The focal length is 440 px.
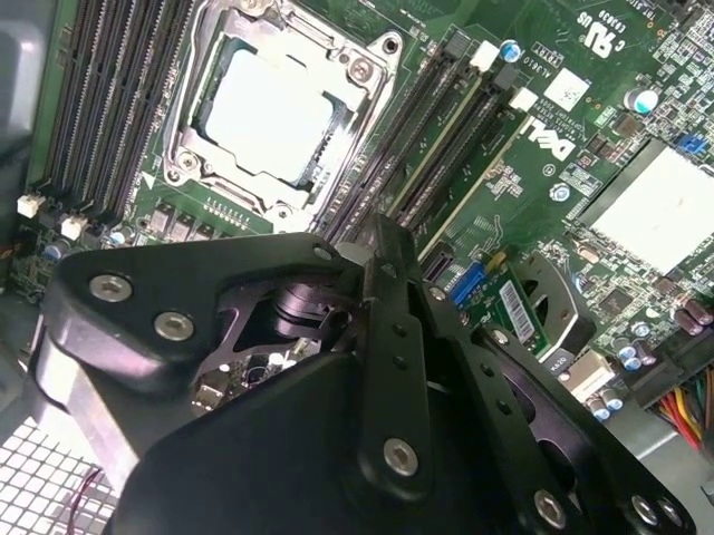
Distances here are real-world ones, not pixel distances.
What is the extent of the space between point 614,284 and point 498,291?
69 mm

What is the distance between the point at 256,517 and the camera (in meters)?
0.055

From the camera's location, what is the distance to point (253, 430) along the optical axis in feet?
0.216

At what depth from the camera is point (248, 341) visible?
4.12 inches

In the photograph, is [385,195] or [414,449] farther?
[385,195]

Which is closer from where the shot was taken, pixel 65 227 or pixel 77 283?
pixel 77 283

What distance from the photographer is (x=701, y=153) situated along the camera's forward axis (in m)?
0.176

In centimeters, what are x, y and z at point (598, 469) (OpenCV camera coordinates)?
(5.0, 4.3, 9.0)

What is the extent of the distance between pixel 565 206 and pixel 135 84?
188mm

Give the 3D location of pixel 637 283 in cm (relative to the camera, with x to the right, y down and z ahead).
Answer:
(13.4, 0.9, 20.8)

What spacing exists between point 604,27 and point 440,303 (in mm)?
121

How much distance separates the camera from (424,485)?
0.063m

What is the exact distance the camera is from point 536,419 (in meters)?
0.107

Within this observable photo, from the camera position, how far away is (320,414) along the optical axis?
74mm

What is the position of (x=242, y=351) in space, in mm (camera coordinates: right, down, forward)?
(-26, 20, 102)

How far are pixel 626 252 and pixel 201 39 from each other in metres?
0.202

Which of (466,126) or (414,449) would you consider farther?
(466,126)

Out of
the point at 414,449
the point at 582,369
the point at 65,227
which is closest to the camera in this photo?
the point at 414,449

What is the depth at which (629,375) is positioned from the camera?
227 millimetres

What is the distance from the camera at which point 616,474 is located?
3.49 inches

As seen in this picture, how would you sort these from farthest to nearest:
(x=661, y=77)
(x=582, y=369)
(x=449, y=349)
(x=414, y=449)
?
(x=582, y=369) → (x=661, y=77) → (x=449, y=349) → (x=414, y=449)

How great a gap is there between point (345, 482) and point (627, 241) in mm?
178

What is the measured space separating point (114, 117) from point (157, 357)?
0.158 meters
